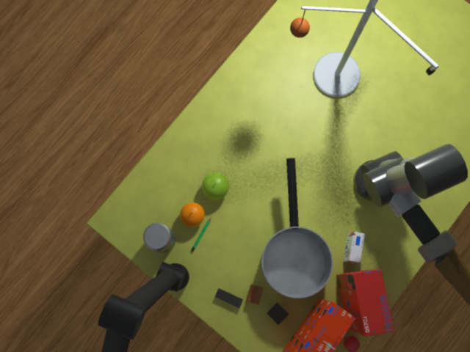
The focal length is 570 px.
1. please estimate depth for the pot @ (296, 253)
about 1.44 metres
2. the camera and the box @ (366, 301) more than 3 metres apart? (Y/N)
N
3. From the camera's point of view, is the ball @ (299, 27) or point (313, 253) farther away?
point (313, 253)
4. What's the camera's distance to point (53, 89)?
about 2.34 metres
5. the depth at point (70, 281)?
about 2.20 metres
